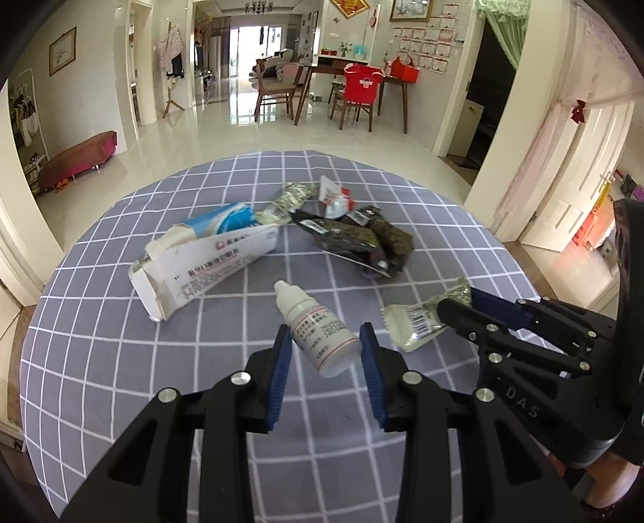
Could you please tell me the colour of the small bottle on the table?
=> White
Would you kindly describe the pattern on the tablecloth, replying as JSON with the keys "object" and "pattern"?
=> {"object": "tablecloth", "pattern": "grid of light lines"}
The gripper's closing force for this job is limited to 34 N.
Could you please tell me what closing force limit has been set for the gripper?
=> The gripper's closing force limit is 34 N.
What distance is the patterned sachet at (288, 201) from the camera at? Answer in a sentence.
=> The patterned sachet at (288, 201) lies at roughly 9 in from the camera.
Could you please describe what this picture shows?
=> Black gripper jaws with blue tips reach towards a bottle and several crumpled wrappers on a round table in a home with a dining area behind.
